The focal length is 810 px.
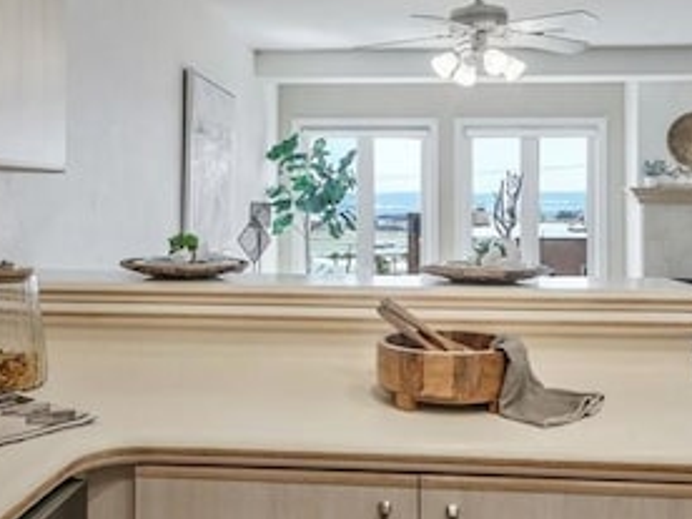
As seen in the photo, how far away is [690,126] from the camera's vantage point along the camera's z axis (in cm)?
663

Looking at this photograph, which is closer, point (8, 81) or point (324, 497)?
point (324, 497)

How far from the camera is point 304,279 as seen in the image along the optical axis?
1985 mm

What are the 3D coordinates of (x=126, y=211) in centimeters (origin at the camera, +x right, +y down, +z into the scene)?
(-87, -19, 317)

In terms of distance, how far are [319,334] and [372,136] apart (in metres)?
5.44

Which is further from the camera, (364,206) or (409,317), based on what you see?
(364,206)

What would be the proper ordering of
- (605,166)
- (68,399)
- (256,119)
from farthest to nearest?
1. (605,166)
2. (256,119)
3. (68,399)

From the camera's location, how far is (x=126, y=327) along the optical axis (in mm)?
1852

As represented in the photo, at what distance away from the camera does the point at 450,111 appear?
278 inches

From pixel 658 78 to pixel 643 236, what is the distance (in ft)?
4.53

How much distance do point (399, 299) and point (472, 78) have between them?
8.32 feet

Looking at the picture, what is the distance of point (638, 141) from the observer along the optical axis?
265 inches

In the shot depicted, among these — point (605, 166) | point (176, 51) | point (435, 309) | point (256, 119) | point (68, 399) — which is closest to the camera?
point (68, 399)

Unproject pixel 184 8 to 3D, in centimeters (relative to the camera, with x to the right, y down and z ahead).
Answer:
(-80, -124, 394)

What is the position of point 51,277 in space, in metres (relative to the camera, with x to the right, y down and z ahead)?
(-0.73, 0.04, 1.99)

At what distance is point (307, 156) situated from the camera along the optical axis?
6.56 m

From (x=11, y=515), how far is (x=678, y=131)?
656cm

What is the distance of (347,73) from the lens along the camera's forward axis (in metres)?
5.71

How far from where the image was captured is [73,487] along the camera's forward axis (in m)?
1.25

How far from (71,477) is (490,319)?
96 cm

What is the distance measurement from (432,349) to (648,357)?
1.84 ft

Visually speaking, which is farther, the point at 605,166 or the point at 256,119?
the point at 605,166

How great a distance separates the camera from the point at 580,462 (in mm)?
1252
